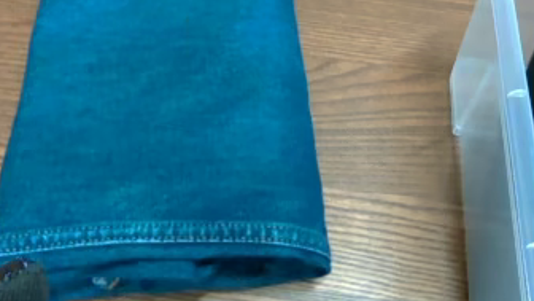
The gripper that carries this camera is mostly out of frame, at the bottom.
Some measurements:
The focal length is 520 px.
Estimate how far the blue cloth at x=161, y=190 sits to the left or right of the gripper tips. Best guess: 72 mm left.
How far ahead, along the approach direction, is the blue cloth at x=161, y=190 from the gripper fingers? I'd say 165 mm.
